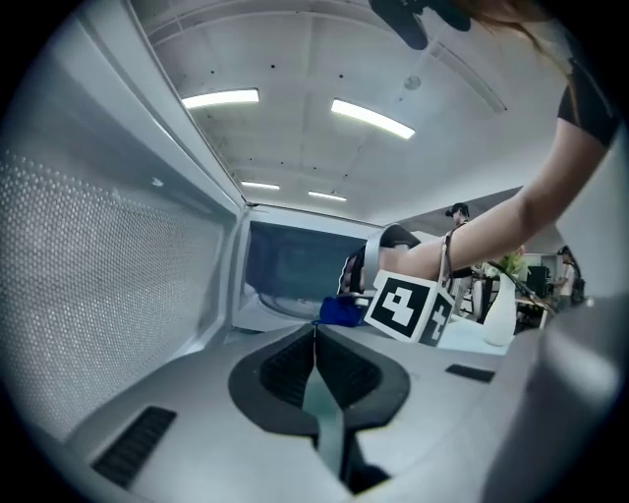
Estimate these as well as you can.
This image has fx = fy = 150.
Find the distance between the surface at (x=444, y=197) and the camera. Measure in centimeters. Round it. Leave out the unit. 234
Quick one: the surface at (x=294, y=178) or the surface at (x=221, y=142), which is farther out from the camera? surface at (x=294, y=178)
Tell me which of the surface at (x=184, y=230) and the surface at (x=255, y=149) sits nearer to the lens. surface at (x=184, y=230)
